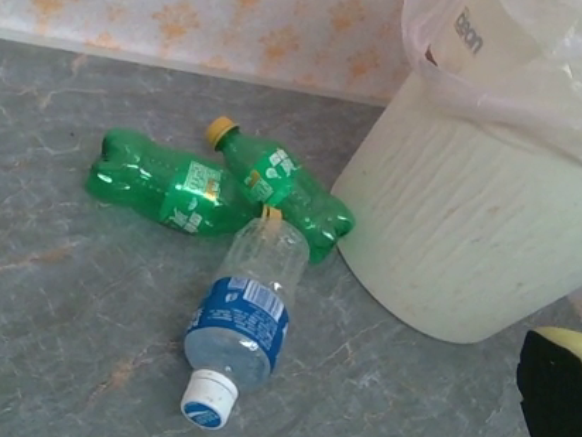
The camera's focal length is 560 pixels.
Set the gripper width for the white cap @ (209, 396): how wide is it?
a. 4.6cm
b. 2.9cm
b
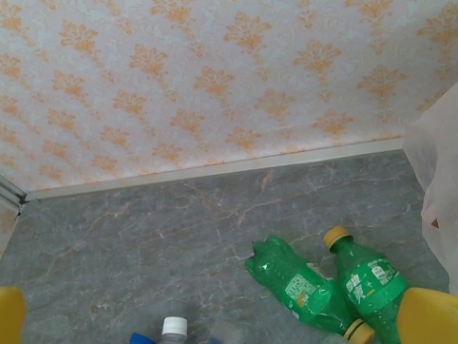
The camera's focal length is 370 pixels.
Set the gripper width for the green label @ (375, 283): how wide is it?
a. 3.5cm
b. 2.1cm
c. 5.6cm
c
